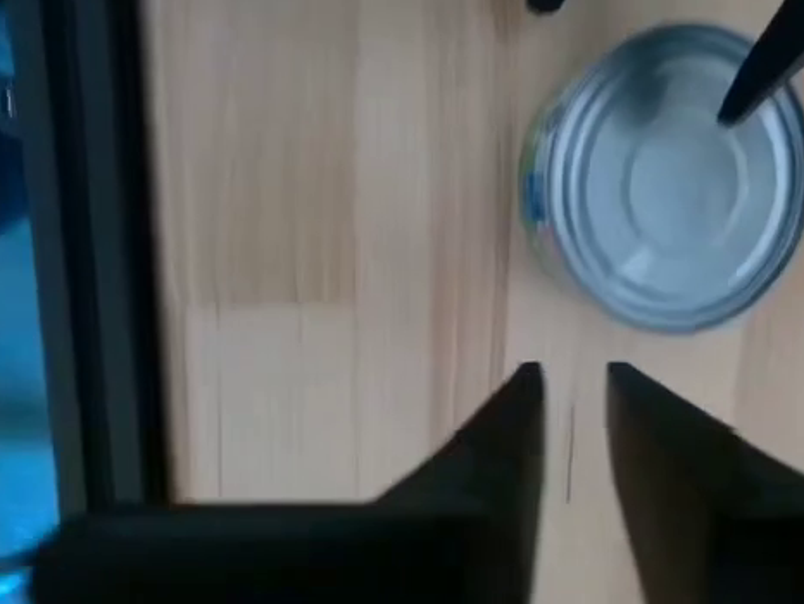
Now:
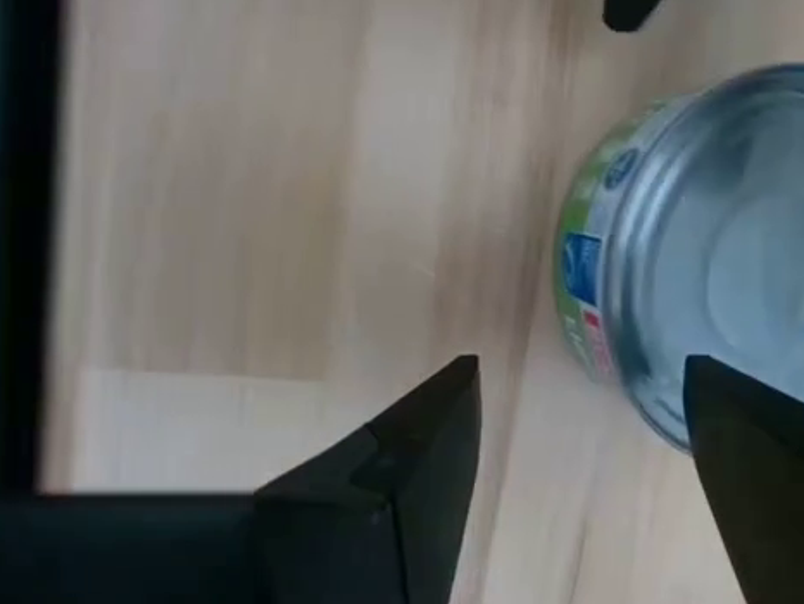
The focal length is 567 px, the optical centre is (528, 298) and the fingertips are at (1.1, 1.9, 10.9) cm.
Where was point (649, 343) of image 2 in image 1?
[590, 245]
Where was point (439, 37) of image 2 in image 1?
[409, 36]
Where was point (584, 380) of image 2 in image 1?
[556, 292]
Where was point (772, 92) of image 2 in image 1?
[663, 47]
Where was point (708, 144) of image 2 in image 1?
[617, 91]
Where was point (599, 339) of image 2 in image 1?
[552, 246]
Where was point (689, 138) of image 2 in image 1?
[598, 91]
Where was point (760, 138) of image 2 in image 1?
[658, 84]
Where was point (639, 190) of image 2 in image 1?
[567, 134]
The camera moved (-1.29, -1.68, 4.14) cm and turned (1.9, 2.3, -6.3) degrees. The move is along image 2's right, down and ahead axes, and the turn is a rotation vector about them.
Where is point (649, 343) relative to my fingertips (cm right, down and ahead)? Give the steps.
In image 1: (590, 245)
Lens distortion: small
With the camera's turn undone = (590, 245) rotated by (-1.9, -2.3, 6.3) degrees = (571, 270)
Disparity in x = 571 - 649 = -78 px
Pixels from centre = 571 - 528 = 43 px
Depth = (focal length * move right - pixels from centre * move ahead) / disparity = (567 * (-1.29) - 43 * 4.14) / (-78) = (-731.43 - 178.02) / (-78) = -909.45 / (-78) = 11.7 cm
Right of the camera = (x - centre x) * depth / focal length = (649 - 528) * 11.7 / 567 = 2.5 cm
Down from the camera = (y - centre y) * depth / focal length = (343 - 298) * 11.7 / 567 = 0.9 cm
From the fingertips = (right, down, depth) - fingertips = (2.5, 0.9, 11.7) - (1.1, 1.9, 10.9) = (1.4, -1.0, 0.8) cm
Would the fingertips close on that exact spot? maybe
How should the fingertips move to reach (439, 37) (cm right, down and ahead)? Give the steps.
In image 1: (409, 36)
Lens distortion: small
With the camera's turn undone = (409, 36) rotated by (-1.9, -2.3, 6.3) degrees = (415, 44)
Disparity in x = 415 - 439 = -24 px
Pixels from centre = 415 - 528 = -113 px
Depth = (focal length * move right - pixels from centre * move ahead) / disparity = (567 * (-1.29) - (-113) * 4.14) / (-24) = (-731.43 - (-467.82)) / (-24) = -263.61 / (-24) = 11.0 cm
Right of the camera = (x - centre x) * depth / focal length = (439 - 528) * 11.0 / 567 = -1.7 cm
Down from the camera = (y - centre y) * depth / focal length = (37 - 298) * 11.0 / 567 = -5.1 cm
From the fingertips = (right, down, depth) - fingertips = (-1.7, -5.1, 11.0) - (1.1, 1.9, 10.9) = (-2.8, -7.0, 0.1) cm
Would the fingertips close on that exact spot? no
